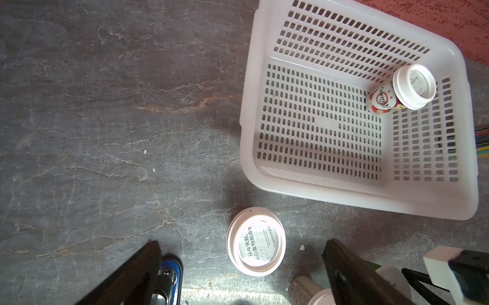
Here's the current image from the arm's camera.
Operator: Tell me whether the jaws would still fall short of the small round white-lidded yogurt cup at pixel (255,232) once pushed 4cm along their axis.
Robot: yes
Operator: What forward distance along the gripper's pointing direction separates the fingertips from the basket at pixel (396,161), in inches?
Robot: Approximately 8.9in.
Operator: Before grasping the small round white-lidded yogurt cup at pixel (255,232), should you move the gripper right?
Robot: yes
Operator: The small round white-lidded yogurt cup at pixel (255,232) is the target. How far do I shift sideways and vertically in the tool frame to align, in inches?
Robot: It's 0.6in to the right and 3.6in down.
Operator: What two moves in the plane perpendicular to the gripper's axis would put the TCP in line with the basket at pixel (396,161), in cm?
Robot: Go 29.7cm to the right and 7.8cm down.
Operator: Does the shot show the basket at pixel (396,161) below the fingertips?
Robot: No.
